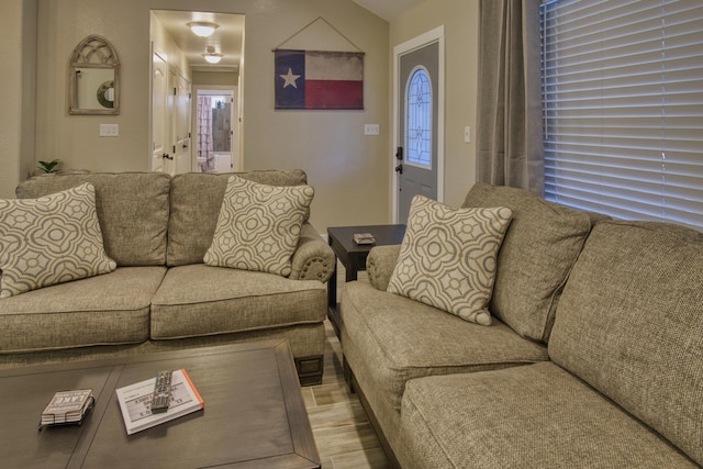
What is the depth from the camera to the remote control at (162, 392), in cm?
145.1
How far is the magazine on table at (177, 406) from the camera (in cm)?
143.8
